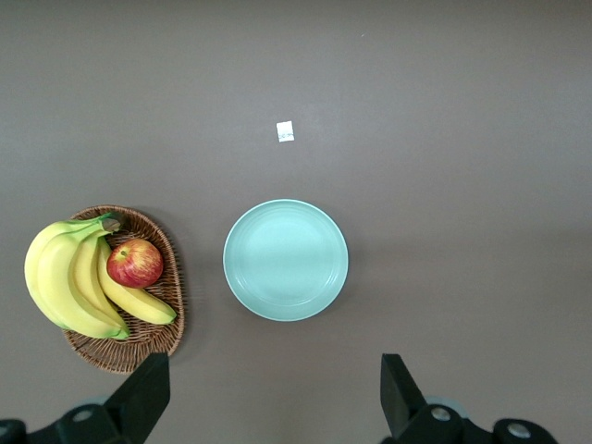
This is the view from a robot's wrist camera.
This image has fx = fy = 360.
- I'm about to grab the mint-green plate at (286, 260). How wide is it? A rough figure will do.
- about 0.20 m
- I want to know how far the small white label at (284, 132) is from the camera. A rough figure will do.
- about 0.56 m
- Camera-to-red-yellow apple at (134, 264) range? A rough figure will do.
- about 0.52 m
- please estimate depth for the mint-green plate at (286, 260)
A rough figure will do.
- about 0.59 m
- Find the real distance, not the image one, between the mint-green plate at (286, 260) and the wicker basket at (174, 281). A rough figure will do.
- about 0.18 m
